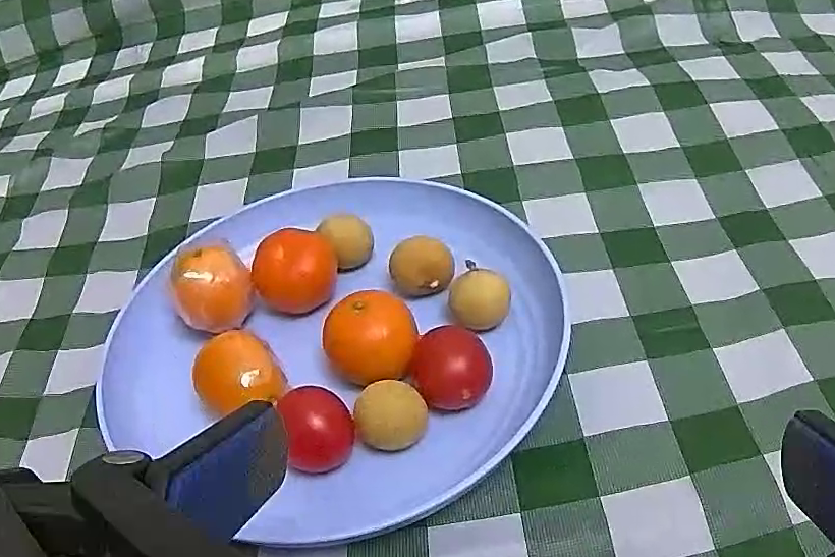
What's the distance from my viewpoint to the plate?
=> About 27.2 centimetres.
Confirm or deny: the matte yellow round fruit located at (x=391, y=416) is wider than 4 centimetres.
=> No.
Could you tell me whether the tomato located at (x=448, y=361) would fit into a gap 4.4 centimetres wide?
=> Yes.
